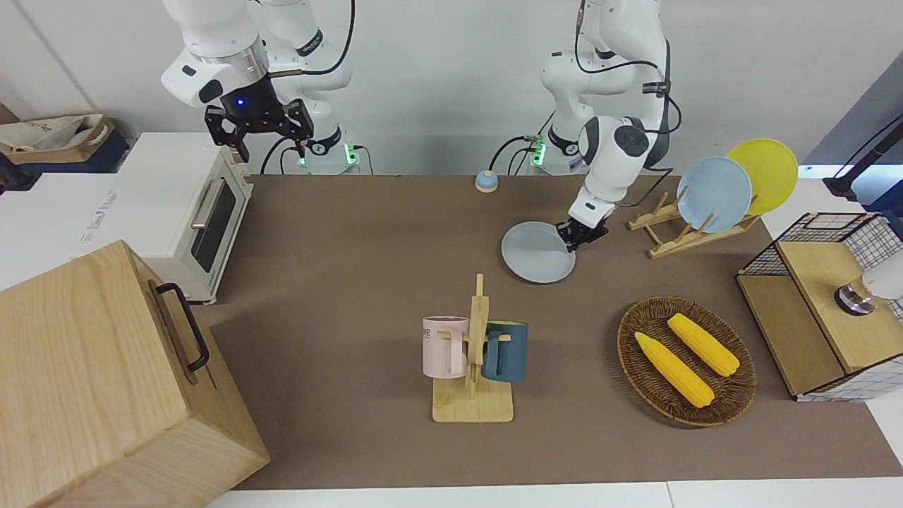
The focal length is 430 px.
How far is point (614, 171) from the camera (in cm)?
83.1
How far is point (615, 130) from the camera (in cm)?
82.0
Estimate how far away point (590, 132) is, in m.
0.884
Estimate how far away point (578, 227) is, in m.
1.008
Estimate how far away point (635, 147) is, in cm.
80.2
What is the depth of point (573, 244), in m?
1.063
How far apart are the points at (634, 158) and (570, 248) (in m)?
0.322
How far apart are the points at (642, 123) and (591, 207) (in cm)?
20.3
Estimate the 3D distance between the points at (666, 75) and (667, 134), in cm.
11.5
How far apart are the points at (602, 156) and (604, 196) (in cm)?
8.6
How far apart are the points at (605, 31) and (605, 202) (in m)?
0.336
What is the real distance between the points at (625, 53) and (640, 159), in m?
0.233
